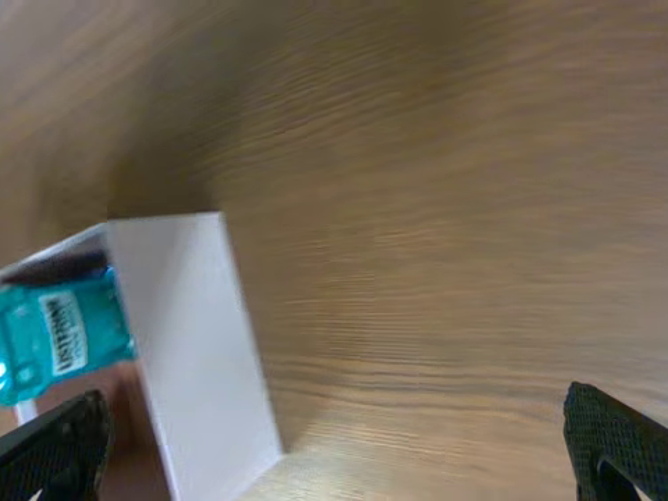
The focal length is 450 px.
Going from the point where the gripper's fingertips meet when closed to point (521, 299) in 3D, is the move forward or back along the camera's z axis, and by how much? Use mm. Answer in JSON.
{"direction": "forward", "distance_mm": 136}

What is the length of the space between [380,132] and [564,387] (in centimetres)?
16.5

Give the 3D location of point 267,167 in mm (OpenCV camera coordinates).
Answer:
(-45, -56, 306)

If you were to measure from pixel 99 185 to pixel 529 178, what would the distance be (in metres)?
0.370

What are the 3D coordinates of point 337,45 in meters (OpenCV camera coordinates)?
(0.002, -0.122, 0.267)

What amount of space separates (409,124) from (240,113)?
12.7 centimetres

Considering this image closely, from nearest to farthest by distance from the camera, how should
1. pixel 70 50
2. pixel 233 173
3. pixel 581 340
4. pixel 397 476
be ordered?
pixel 581 340 → pixel 397 476 → pixel 233 173 → pixel 70 50

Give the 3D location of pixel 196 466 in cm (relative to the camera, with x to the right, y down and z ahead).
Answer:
(-8.3, 13.1, 27.1)

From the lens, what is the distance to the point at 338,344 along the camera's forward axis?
29.3 centimetres

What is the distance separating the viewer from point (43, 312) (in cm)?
30.3

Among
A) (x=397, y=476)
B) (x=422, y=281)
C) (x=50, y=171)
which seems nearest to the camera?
(x=422, y=281)

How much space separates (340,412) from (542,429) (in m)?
0.124

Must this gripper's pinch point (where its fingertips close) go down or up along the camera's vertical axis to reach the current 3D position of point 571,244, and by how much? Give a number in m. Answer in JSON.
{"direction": "up", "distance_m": 0.038}

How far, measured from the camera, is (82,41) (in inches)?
15.87

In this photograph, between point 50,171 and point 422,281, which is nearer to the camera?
point 422,281

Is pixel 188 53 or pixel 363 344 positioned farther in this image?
pixel 188 53

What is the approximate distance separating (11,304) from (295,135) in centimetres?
21.8

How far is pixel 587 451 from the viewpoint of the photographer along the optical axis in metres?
0.087

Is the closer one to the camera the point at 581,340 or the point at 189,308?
the point at 581,340

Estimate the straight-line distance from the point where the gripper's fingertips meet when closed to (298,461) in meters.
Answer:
0.260

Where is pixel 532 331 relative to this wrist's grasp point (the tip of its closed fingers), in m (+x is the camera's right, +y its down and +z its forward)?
(0.102, 0.007, 0.135)

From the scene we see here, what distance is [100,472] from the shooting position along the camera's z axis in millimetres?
94

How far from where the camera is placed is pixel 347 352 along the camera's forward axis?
291 mm

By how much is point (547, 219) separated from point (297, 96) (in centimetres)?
16.6

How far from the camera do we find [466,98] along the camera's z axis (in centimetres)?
23.2

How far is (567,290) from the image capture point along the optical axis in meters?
0.219

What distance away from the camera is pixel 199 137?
33.8 cm
